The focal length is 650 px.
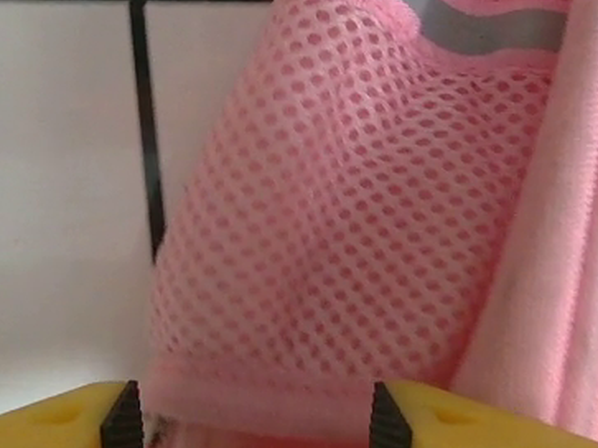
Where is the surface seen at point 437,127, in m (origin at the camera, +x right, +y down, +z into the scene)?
(0.024, -0.017, 0.117)

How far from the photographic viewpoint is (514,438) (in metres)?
0.077

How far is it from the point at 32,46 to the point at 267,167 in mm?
65

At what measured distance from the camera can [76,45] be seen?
137mm

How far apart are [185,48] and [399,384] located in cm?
9.1

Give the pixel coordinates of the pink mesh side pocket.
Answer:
[358,241]

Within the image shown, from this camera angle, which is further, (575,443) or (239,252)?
(239,252)

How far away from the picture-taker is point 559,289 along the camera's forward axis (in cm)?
10.0

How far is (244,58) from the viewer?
0.494 ft

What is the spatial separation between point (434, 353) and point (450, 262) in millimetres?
15

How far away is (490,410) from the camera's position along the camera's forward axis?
3.28 inches

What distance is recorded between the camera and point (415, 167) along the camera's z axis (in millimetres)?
115

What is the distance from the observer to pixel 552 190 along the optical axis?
10.5 centimetres

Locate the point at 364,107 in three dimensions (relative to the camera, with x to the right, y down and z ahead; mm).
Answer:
(11, -20, 112)

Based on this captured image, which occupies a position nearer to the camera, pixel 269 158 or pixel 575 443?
pixel 575 443

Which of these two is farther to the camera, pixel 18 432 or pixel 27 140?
pixel 27 140

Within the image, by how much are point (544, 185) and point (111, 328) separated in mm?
86

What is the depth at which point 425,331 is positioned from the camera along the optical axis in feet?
0.348
